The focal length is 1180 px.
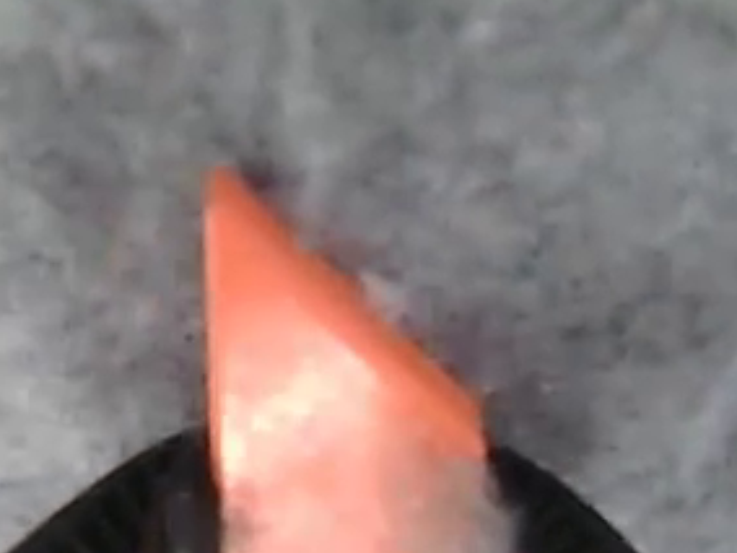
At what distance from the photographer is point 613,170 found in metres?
0.10

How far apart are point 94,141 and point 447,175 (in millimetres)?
30

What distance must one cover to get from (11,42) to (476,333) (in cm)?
4.9

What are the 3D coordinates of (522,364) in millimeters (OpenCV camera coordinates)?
(15, 8, 113)

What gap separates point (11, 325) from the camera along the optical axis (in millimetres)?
110

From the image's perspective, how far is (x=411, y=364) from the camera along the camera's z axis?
0.10 m

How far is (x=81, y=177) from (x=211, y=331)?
0.057 feet

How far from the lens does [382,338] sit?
104 mm

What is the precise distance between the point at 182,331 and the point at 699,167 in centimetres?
4.9

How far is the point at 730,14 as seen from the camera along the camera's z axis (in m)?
0.09

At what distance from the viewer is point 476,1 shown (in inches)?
3.67

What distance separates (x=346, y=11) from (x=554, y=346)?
39 mm

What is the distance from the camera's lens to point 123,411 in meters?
0.12

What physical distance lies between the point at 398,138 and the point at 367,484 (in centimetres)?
3.2

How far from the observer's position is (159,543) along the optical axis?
0.11 metres

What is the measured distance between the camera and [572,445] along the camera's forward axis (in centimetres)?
11.9

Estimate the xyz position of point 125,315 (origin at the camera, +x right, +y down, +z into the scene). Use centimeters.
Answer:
(-2.3, 0.4, 10.9)

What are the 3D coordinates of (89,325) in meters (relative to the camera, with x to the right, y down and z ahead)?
(-0.026, 0.005, 0.110)
